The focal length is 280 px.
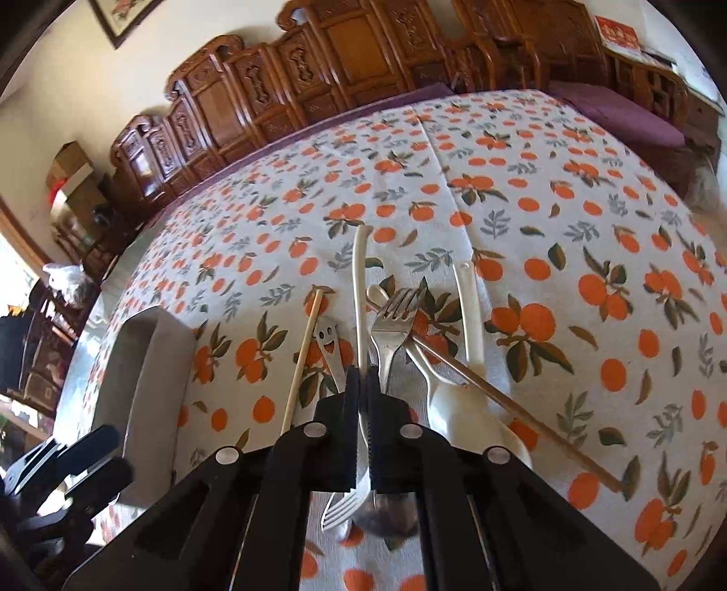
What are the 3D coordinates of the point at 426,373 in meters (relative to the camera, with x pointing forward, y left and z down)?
(0.146, -0.035, 0.036)

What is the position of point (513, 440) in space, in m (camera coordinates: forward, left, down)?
(0.111, -0.074, 0.065)

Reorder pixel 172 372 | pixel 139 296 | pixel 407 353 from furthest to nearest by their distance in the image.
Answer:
pixel 139 296, pixel 172 372, pixel 407 353

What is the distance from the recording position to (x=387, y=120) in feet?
1.44

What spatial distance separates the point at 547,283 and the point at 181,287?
43.8cm

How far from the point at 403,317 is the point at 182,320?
279mm

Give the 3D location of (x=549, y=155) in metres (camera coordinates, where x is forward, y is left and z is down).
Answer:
(0.240, -0.222, -0.179)

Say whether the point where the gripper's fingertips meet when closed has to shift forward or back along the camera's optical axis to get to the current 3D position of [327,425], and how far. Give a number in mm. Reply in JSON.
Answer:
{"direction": "back", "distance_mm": 45}

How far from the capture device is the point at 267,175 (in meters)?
0.47

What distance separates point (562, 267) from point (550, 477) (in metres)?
0.14

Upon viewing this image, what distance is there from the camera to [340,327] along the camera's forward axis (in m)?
0.21

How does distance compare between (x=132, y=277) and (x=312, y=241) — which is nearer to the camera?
(x=312, y=241)

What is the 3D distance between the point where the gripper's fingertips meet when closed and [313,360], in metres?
0.08

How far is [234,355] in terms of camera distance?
231 millimetres

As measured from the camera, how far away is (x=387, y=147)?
0.36 meters

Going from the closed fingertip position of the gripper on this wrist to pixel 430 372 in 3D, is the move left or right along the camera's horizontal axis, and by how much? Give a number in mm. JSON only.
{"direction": "right", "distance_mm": 36}

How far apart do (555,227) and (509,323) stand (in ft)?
0.35

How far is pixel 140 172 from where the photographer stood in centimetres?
120.3

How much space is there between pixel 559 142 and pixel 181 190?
5.700 feet

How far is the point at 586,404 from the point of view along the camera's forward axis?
11.4 cm

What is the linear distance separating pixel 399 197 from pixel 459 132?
176 mm

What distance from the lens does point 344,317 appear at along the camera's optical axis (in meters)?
0.21

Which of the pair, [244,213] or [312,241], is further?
[244,213]

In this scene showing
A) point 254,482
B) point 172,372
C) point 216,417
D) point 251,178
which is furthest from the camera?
point 251,178

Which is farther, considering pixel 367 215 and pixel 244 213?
pixel 244 213

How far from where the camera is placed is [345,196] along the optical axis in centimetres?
31.2

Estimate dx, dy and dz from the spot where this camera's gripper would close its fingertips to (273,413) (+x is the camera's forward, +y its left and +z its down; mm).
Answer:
(55, 65, 41)
